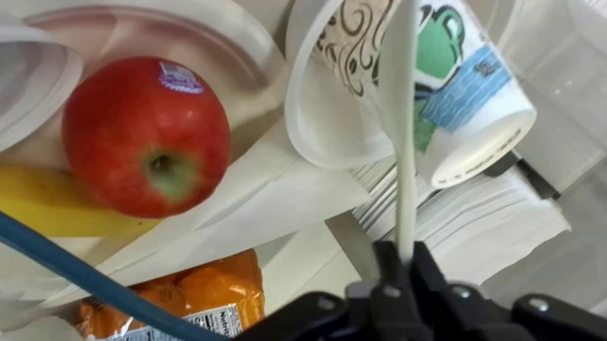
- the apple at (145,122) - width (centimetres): 7.1
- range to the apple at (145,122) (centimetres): 19.4
